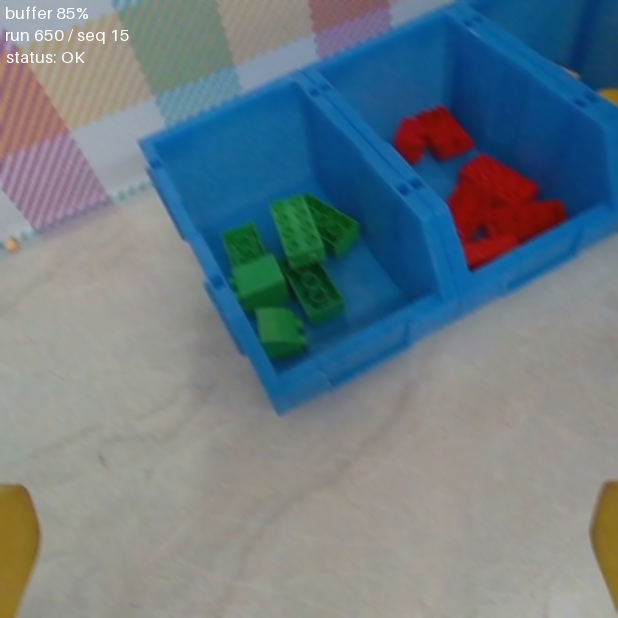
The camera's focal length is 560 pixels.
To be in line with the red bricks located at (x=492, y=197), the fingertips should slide 16.1 cm right.
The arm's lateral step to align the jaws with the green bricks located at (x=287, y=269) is 1.8 cm left.
